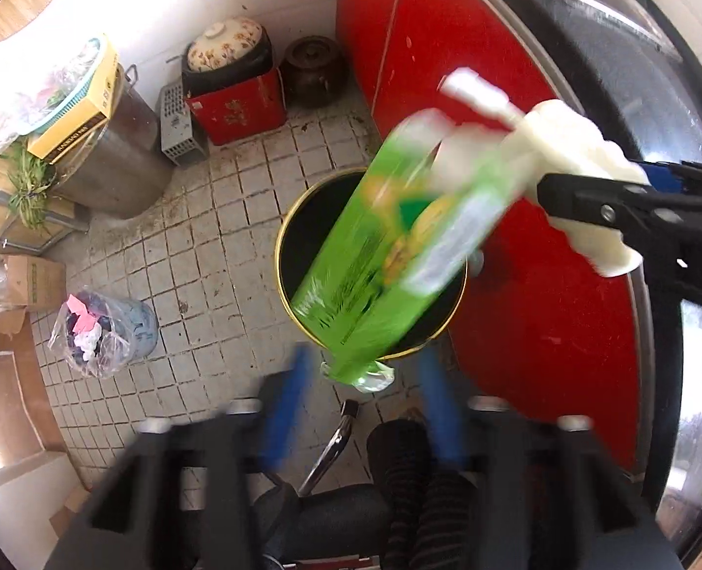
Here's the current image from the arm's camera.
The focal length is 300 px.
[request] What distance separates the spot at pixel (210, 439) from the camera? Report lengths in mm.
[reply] Around 66 mm.
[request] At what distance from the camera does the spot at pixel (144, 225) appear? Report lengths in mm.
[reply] Around 888 mm.
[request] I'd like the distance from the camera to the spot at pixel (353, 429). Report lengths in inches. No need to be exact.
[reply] Around 35 in.
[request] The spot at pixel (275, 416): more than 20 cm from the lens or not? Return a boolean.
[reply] False
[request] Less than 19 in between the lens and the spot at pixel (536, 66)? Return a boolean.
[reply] True
